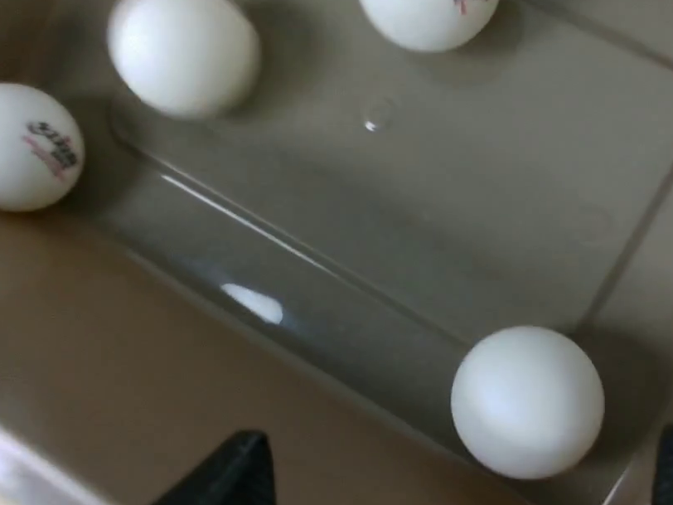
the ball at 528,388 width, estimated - 39 mm
